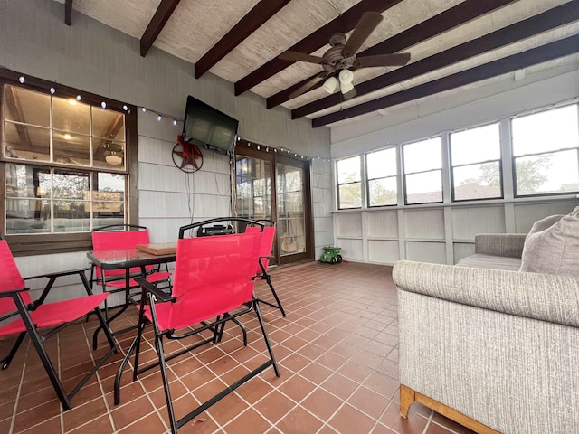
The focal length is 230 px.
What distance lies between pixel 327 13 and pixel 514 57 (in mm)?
2981

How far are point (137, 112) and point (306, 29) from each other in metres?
2.47

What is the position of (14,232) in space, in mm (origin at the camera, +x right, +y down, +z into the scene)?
(-2743, 158, 2289)

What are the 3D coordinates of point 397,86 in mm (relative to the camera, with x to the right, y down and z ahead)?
(1998, -2416, 4234)

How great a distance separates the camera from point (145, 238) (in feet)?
8.95

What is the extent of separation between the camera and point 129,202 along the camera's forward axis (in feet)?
9.64

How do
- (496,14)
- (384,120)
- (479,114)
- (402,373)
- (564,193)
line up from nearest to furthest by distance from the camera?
(402,373), (496,14), (564,193), (479,114), (384,120)

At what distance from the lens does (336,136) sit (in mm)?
6156

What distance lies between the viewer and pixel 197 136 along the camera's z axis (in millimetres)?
3275

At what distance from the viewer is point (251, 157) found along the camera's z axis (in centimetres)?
448

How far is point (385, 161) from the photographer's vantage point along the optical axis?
5.42 m

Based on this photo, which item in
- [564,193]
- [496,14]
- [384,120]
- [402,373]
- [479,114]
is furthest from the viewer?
[384,120]

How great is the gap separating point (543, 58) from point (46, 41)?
6.27 metres

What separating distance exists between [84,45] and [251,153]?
254 centimetres

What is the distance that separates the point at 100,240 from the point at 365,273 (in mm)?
4121

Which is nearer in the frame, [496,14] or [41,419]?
[41,419]

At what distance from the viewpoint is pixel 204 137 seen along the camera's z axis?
3348 mm

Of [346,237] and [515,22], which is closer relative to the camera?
[515,22]

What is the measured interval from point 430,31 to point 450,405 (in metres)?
3.75

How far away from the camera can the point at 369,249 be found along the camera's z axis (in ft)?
18.3

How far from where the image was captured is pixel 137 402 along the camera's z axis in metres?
1.31

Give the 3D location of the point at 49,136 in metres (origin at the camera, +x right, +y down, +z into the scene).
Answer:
(-2.62, -0.87, 2.50)

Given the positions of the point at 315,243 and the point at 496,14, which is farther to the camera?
the point at 315,243
